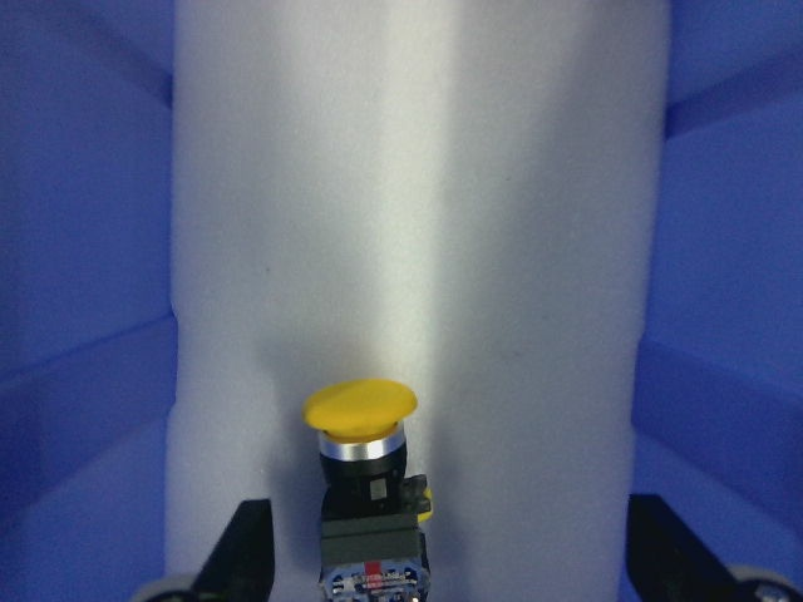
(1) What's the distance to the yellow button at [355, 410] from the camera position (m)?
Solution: 0.190 meters
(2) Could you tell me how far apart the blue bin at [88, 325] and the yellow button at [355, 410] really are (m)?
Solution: 0.082 meters
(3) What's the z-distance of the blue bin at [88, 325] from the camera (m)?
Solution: 0.152 meters
